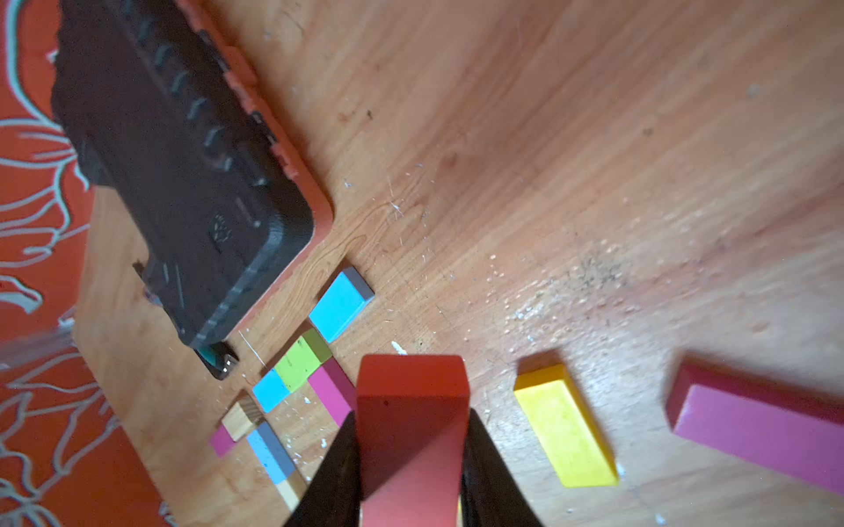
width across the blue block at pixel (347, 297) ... 3 centimetres
